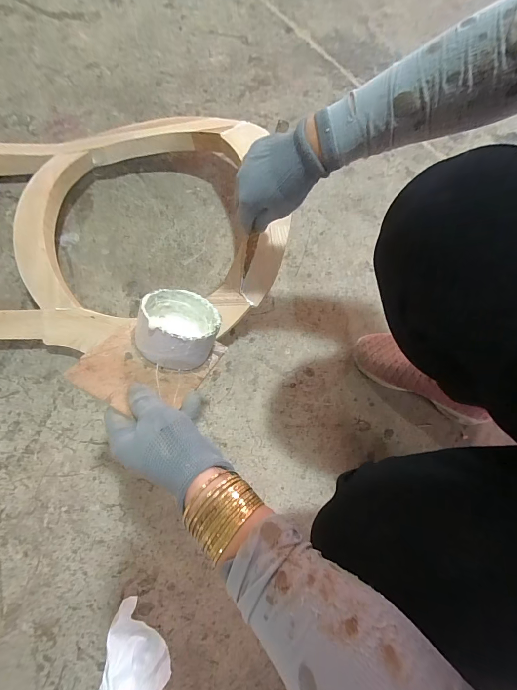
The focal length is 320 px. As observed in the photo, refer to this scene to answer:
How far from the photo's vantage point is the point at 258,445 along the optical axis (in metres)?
0.51

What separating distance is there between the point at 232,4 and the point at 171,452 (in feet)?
3.46

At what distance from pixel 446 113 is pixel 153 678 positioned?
2.423 ft

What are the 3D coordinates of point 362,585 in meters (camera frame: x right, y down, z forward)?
(0.062, 0.147, 0.179)

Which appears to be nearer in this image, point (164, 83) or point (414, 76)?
point (414, 76)

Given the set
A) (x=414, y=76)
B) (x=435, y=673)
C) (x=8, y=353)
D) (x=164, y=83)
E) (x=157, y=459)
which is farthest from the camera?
(x=164, y=83)

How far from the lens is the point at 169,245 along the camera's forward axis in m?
0.63

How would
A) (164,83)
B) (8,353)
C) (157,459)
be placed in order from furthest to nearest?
(164,83), (8,353), (157,459)

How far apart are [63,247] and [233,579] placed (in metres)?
0.65

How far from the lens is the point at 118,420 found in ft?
0.88

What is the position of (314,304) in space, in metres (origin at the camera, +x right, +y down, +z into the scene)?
(0.098, -0.065, 0.606)

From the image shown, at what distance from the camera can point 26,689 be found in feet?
1.25

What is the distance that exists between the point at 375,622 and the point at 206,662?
1.380 feet

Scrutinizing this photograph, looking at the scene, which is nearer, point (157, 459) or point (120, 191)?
point (157, 459)

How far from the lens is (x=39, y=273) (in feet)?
1.74

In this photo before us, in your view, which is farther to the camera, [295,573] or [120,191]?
[120,191]

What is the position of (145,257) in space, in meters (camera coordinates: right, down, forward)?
(-0.214, -0.153, 0.618)

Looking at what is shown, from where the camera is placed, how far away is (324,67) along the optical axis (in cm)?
80.0

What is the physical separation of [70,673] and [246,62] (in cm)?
117.9

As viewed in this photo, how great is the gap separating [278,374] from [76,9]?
38.15 inches

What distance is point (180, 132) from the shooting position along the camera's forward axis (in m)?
0.63

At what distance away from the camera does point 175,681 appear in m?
0.39

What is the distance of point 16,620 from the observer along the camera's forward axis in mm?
406
